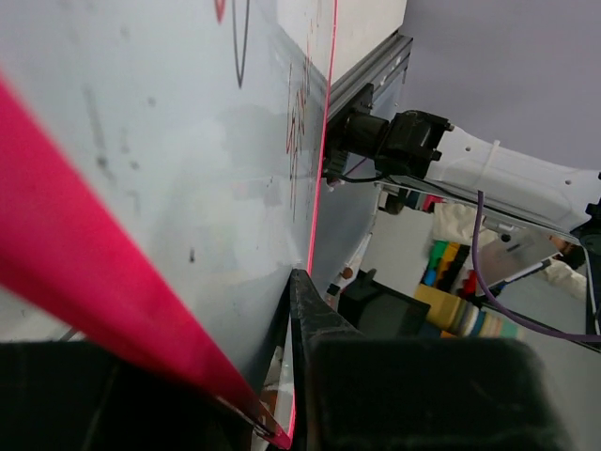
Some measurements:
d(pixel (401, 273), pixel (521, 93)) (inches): 80.7
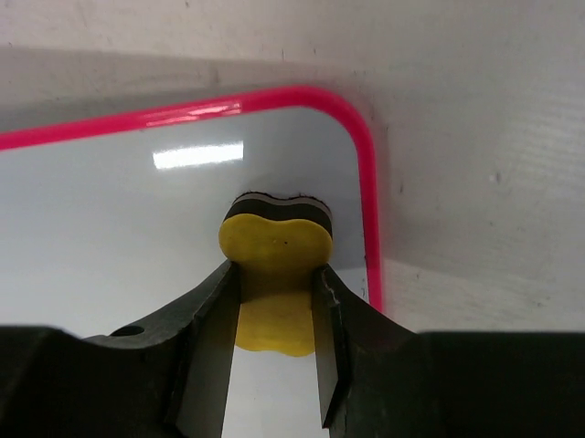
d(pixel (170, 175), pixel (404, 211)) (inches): 4.3
